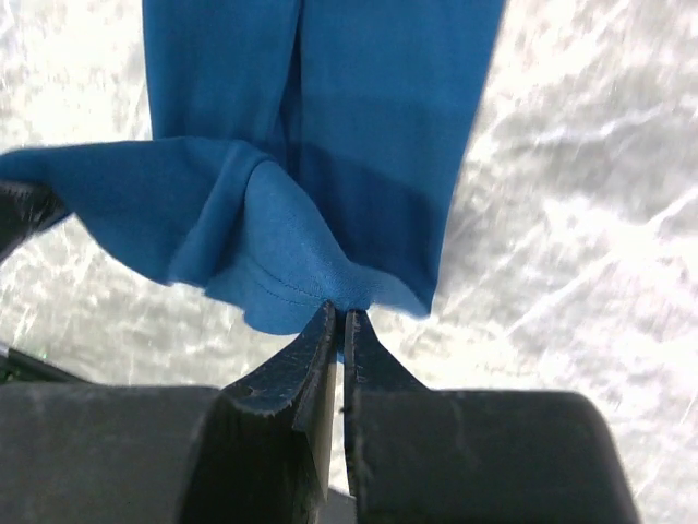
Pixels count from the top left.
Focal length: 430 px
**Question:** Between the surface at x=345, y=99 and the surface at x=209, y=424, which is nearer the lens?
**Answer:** the surface at x=209, y=424

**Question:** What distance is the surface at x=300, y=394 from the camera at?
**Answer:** 73 mm

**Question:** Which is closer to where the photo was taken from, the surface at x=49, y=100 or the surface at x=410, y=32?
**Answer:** the surface at x=410, y=32

